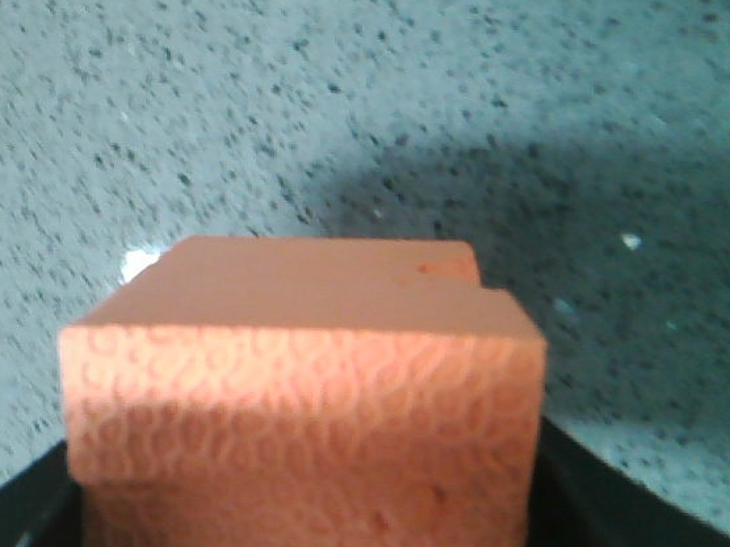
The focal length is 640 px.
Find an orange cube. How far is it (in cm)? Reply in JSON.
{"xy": [307, 409], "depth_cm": 8.0}
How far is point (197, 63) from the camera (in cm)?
17.7
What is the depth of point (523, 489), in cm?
7.9
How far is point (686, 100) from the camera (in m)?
0.147
